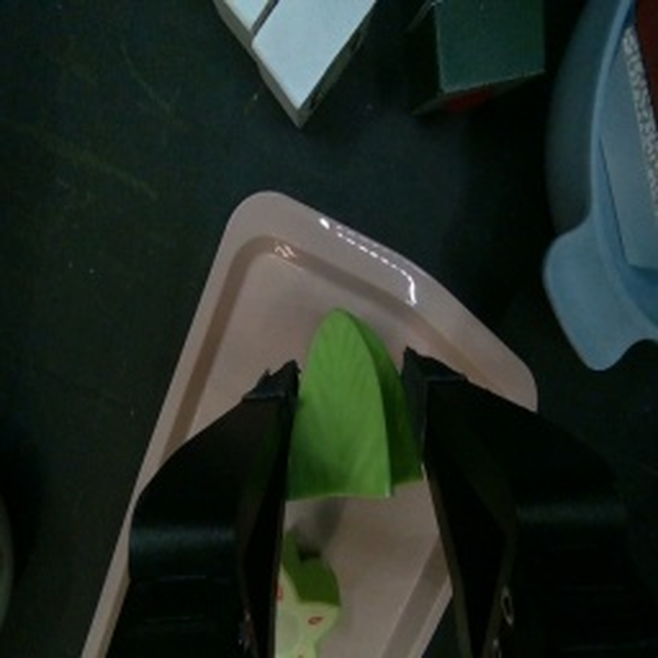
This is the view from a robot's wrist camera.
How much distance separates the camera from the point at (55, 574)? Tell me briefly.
Looks like 195 mm.
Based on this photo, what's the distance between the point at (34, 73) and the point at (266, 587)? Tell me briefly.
It's about 173 mm.
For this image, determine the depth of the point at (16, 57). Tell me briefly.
It's roughly 159 mm from the lens.
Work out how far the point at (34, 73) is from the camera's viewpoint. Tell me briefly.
Approximately 160 mm.
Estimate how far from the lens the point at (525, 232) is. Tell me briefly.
181 mm or so.
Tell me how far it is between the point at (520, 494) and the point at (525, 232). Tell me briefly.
Around 133 mm.
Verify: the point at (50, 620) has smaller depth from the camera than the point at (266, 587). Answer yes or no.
No.
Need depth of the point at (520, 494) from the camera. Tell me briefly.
That's 72 mm.
